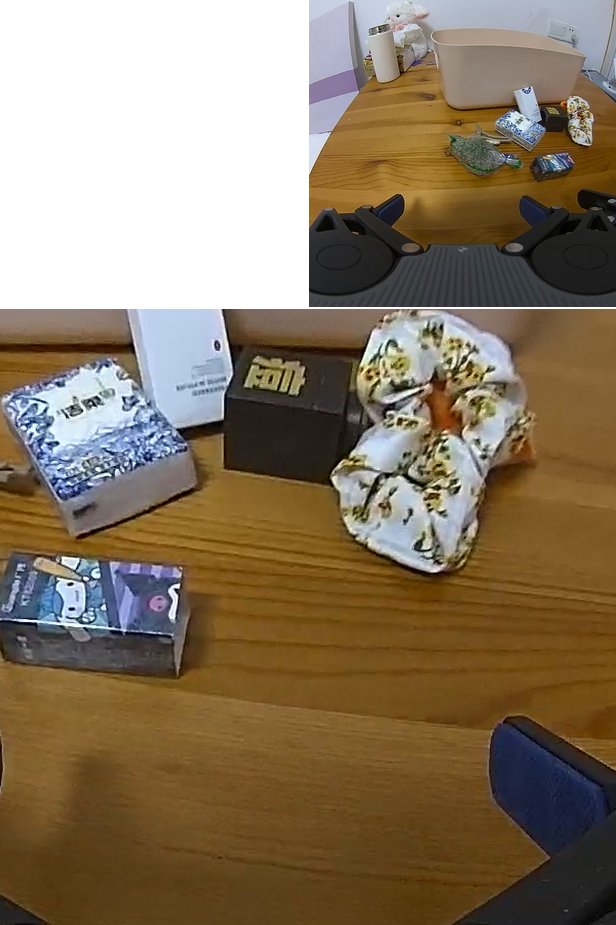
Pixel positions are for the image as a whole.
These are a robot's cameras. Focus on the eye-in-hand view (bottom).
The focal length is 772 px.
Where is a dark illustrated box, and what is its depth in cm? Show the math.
Position in the image: (88, 616)
Opposite edges: (84, 670), (95, 558)
Span in the image = √((95 - 84)² + (670 - 558)²) = 113 px
Actual span ≈ 3.2 cm
Distance from the camera = focal length · actual span / span in the image = 772 · 3.2 / 113 = 21.9 cm
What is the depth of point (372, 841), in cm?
18.2
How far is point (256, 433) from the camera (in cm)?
25.9
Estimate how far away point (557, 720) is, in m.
0.21
